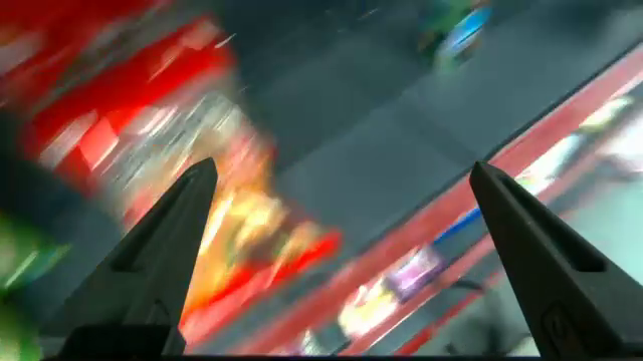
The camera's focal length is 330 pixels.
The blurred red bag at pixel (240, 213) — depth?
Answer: 285 mm
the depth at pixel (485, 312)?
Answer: 1098 mm
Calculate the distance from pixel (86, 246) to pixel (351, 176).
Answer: 321 mm
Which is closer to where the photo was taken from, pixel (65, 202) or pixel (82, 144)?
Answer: pixel (82, 144)
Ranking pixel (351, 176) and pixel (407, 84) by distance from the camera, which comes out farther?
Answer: pixel (407, 84)
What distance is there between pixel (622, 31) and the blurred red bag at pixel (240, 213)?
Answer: 500 mm
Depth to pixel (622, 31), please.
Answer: 407 mm
